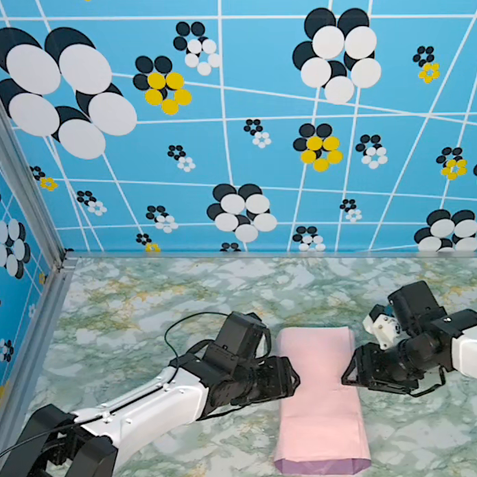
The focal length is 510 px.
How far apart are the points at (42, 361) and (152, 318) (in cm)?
23.9
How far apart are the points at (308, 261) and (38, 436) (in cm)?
84.1
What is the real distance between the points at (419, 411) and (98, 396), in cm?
62.4
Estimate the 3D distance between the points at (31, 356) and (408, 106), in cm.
93.2
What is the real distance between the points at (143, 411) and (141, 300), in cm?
63.2
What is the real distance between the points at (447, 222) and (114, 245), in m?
0.812
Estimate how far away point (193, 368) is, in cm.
65.6
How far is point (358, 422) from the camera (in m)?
0.864
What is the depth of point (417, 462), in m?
0.905
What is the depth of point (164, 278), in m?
1.185
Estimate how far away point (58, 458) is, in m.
0.509
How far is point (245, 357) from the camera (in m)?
0.729
